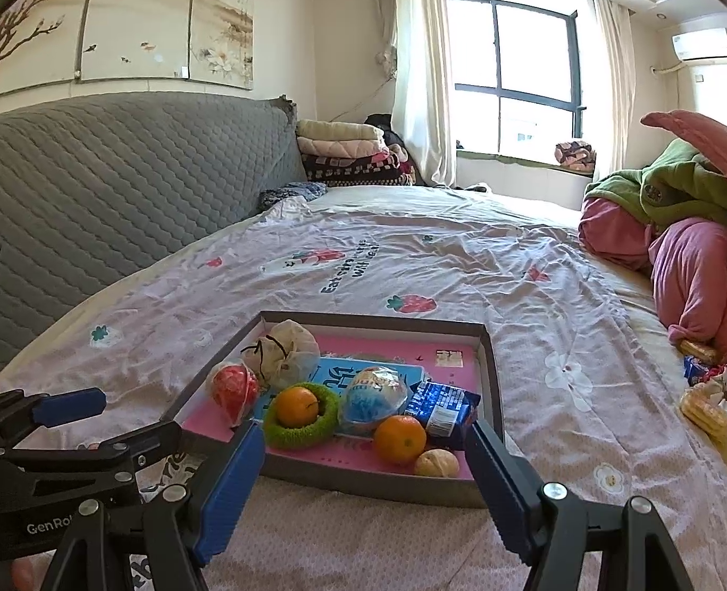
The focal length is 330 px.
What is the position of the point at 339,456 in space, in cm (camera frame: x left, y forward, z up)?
(2.0, 24.8, -13.2)

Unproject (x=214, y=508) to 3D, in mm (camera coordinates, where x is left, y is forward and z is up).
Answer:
(39, 64, -53)

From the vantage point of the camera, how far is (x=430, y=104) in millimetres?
2267

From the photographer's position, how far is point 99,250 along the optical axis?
0.629 metres

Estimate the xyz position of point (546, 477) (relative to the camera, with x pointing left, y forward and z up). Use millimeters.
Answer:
(-154, 209, -146)

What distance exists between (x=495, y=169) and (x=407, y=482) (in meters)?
2.877

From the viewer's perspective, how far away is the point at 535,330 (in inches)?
16.35

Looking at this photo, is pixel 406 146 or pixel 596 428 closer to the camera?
pixel 596 428

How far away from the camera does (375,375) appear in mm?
272

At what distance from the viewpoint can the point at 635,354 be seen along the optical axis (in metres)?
0.330

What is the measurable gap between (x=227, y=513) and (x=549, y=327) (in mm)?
469

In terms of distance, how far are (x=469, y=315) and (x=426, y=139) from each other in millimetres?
2327

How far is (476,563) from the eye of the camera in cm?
15.0

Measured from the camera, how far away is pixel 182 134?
91.7 cm

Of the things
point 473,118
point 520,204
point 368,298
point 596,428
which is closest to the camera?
point 596,428

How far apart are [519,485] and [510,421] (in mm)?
236

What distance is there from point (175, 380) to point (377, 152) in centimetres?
178.7

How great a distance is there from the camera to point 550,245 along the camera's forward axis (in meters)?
0.700

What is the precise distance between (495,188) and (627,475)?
2801 mm

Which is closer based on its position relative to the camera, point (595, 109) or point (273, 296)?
point (273, 296)

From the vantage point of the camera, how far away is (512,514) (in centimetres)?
6.5

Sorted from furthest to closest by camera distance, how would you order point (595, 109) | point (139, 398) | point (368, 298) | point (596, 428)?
point (595, 109) > point (368, 298) > point (139, 398) > point (596, 428)

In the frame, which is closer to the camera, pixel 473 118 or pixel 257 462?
pixel 257 462
